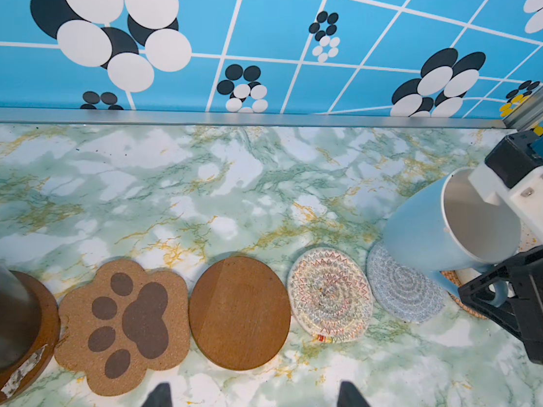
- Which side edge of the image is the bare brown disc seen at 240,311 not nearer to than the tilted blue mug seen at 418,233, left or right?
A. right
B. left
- A
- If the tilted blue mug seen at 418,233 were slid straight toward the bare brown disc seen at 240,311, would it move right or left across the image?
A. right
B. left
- B
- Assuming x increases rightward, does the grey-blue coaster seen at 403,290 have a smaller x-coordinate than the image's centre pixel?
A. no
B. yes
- A
